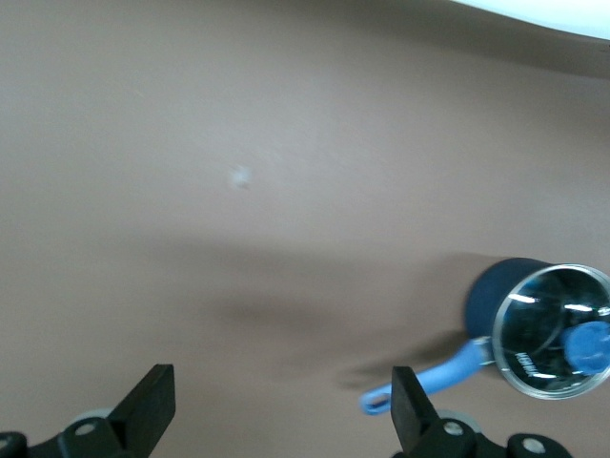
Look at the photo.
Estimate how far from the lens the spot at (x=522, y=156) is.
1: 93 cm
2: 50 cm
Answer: 2
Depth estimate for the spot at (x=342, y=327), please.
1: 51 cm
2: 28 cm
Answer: 1
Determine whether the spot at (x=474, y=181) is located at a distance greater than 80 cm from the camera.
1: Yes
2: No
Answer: 2
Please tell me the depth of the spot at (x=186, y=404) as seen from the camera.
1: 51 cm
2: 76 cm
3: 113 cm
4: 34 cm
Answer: 1
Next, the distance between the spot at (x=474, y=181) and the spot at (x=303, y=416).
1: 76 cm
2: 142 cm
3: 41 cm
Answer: 3
